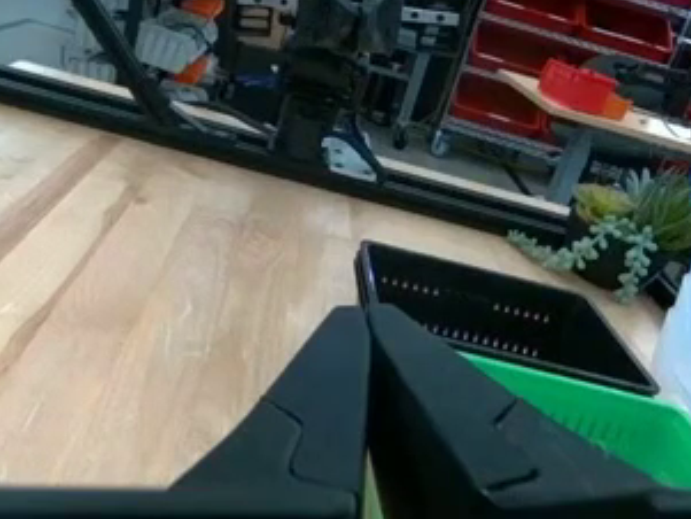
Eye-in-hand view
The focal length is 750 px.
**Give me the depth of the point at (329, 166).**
Approximately 0.749 m.

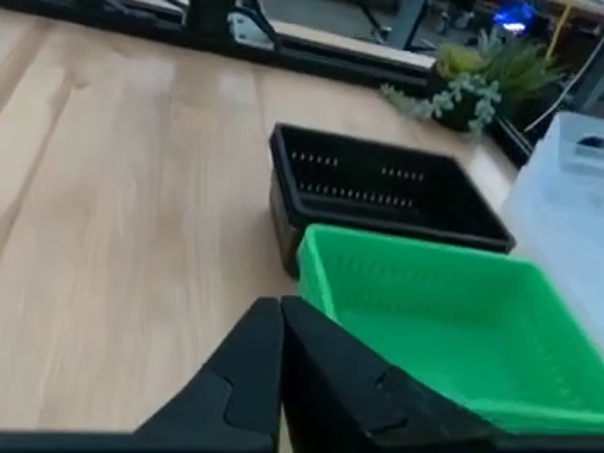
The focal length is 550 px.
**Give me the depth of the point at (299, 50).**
Approximately 0.709 m.

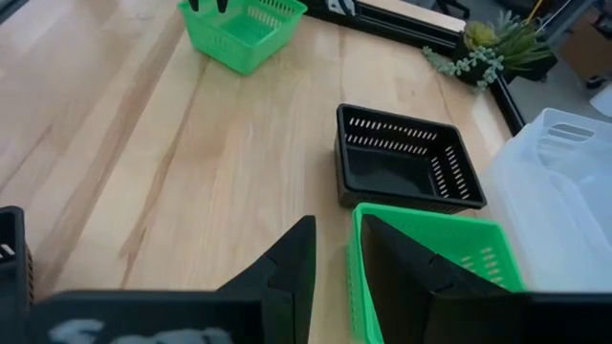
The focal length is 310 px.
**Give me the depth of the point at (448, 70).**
Approximately 0.543 m.

